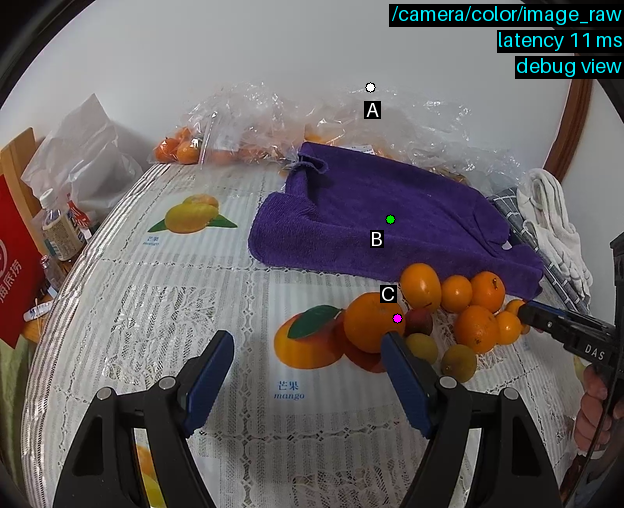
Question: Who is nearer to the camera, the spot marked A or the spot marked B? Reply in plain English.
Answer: Weighing the spot marked A against the spot marked B for camera distance, the nearer is the spot marked B.

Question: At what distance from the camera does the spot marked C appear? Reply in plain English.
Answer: From the lens, the spot marked C is about 5.5 inches away.

